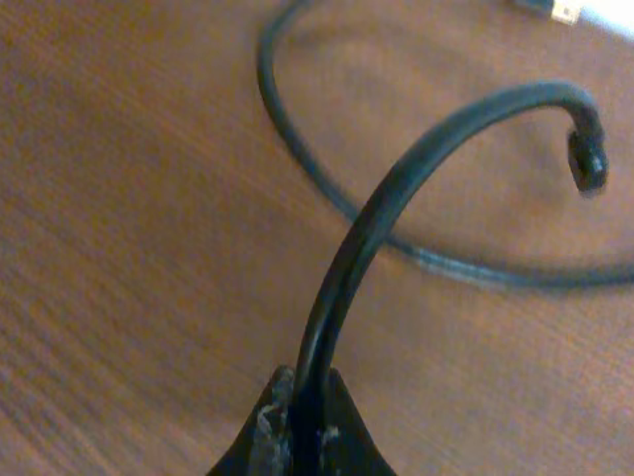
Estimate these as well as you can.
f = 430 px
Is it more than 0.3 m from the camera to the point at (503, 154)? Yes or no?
no
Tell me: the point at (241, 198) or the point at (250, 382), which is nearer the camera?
the point at (250, 382)
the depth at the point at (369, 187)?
0.16 m
